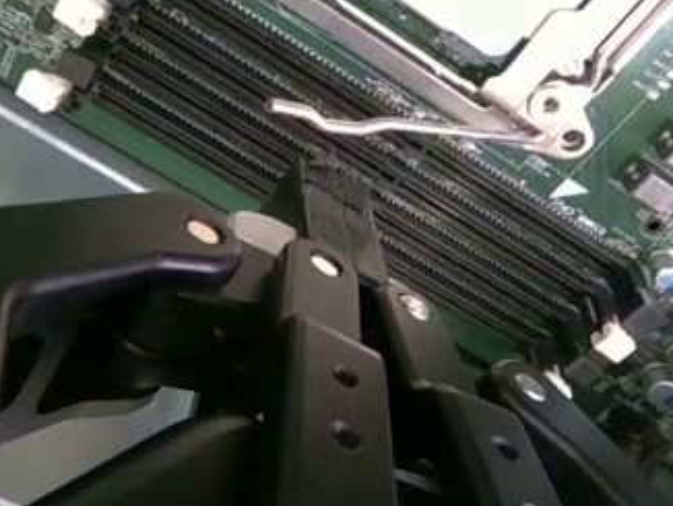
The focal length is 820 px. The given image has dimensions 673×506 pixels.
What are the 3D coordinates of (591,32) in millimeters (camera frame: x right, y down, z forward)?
(51, -45, 171)

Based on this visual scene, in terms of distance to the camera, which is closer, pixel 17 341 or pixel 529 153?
pixel 17 341

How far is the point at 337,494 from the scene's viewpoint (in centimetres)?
7.7

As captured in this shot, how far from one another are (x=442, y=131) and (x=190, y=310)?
9.7 centimetres

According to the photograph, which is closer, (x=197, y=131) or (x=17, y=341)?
(x=17, y=341)

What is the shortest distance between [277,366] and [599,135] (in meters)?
0.122

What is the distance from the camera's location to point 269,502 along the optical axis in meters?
0.074

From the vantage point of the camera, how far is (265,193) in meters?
0.199

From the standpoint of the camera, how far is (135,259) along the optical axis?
10.2cm

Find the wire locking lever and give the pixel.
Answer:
(415, 122)

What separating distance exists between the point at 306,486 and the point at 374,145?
124 mm

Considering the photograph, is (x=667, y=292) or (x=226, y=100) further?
(x=667, y=292)

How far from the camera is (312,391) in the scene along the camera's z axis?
0.295ft

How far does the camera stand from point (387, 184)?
0.196 meters

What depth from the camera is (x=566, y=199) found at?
7.88 inches

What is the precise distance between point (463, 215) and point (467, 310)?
0.096ft

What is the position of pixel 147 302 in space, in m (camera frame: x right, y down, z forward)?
(-0.025, 0.007, 0.107)

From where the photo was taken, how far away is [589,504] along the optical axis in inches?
4.28
